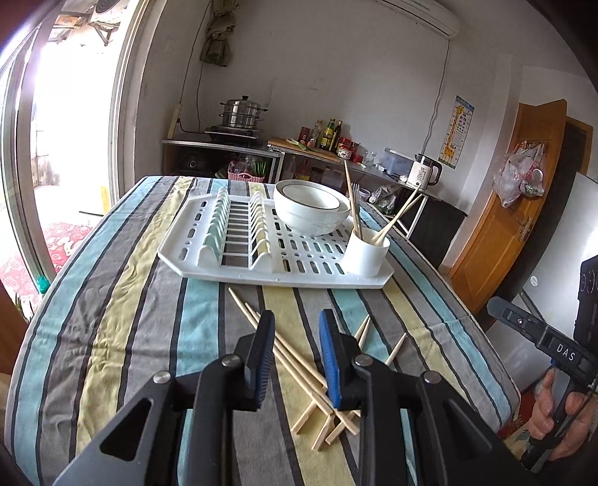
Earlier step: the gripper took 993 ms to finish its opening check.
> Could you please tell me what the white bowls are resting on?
A white dish rack
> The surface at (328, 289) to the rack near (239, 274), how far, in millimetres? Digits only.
133
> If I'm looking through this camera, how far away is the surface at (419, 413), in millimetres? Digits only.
53
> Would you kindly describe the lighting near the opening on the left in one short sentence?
Bright daylight makes the area outside look overexposed.
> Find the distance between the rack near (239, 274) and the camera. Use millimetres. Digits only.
304
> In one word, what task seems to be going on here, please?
Tidying
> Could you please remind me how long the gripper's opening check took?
993 ms
